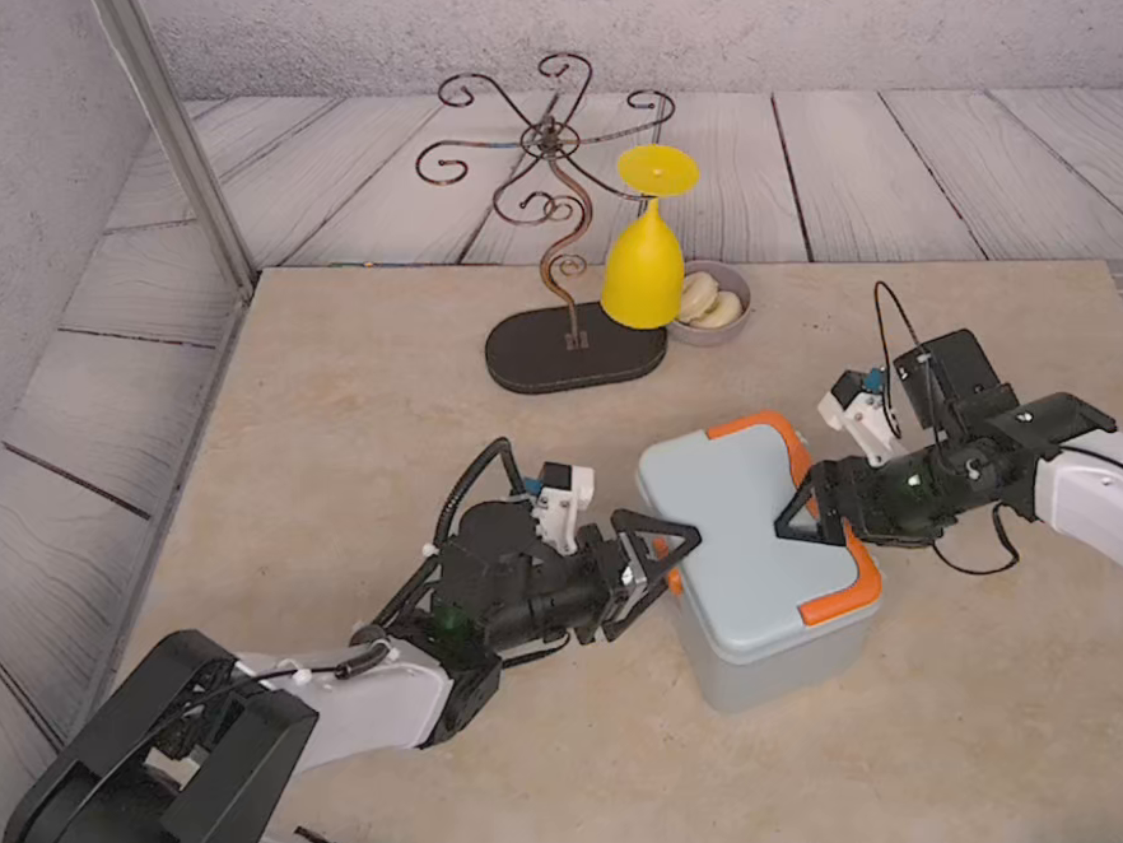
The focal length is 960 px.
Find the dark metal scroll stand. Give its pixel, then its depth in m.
(573, 348), 1.134 m
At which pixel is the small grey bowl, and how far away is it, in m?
(730, 280), 1.141 m
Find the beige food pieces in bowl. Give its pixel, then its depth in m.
(706, 303), 1.115 m
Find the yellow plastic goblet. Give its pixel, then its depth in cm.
(639, 282), 92.9 cm
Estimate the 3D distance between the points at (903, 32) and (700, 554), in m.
0.600
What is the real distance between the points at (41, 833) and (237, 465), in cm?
65.4
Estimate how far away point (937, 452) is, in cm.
72.9
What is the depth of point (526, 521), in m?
0.706
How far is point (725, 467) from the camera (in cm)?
86.6
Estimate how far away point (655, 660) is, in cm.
90.7
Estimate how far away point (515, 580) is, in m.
0.701
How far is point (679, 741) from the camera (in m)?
0.857
